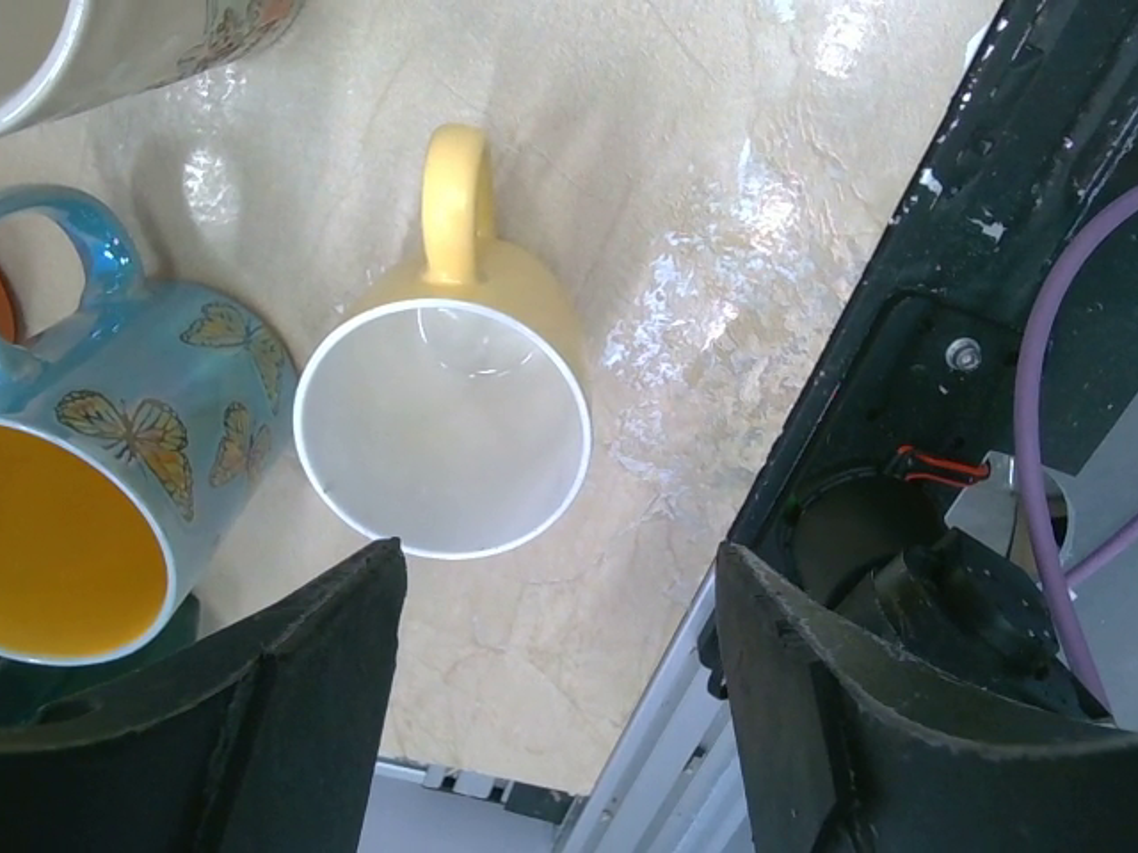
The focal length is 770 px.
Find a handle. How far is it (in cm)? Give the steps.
Location: (459, 176)
Endpoints: (458, 125), (458, 283)
Size in the image = 283 - 125 = 158 px
Actual size: about 3.9 cm
Depth = focal length * actual size / size in the image = 770 * 3.9 / 158 = 19.0 cm
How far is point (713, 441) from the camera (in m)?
0.327
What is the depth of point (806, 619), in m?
0.102
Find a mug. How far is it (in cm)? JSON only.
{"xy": [47, 496], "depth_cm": 24.8}
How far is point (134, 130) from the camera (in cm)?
26.2
